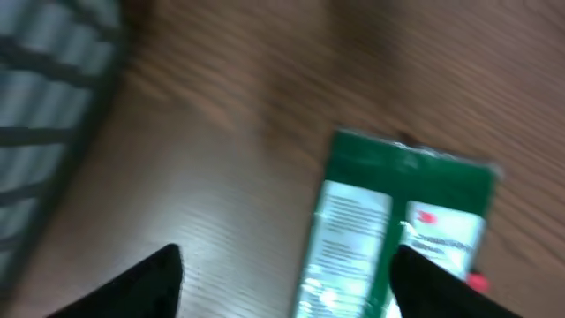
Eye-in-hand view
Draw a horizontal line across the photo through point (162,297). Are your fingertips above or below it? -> Above.
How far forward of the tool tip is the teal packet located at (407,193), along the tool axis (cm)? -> Approx. 12 cm.
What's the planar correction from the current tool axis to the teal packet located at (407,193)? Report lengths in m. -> Right: 0.10 m / down: 0.05 m.
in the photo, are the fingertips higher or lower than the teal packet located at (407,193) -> Lower.
